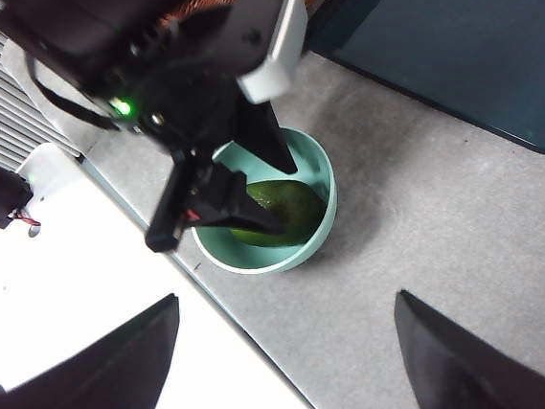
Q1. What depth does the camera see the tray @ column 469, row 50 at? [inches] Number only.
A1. 13.8

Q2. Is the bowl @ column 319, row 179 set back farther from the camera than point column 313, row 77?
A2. No

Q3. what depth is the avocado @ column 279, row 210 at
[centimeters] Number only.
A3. 31.9

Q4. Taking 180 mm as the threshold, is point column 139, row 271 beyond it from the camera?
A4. Yes

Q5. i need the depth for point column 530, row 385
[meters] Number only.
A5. 0.073

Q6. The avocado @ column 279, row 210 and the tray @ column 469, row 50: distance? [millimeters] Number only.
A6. 207

